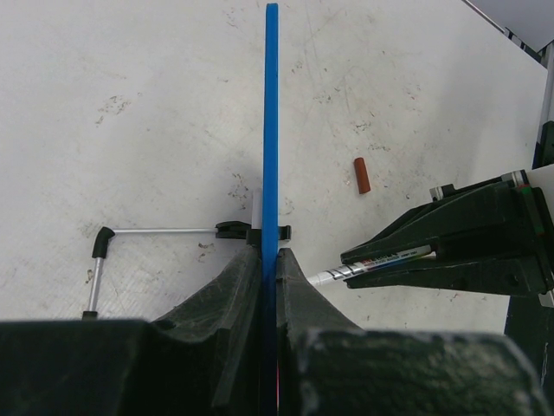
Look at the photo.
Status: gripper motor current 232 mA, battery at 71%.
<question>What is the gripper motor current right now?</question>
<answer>The gripper motor current is 232 mA.</answer>
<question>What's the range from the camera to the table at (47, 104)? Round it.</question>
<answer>33 centimeters</answer>
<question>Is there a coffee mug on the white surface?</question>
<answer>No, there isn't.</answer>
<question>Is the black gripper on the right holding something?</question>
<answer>Yes, it is holding a slim white pen-like object with printing on it.</answer>
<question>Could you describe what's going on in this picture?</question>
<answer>A long blue strip stands upright in the middle of the view, between the dark jaws of a gripper, above a scuffed white surface. On the right, another black gripper is holding a slim white pen-like object with printing on it. A small reddish-brown cylinder lies on the surface, and thin silver rods with black joints are visible on the left.</answer>
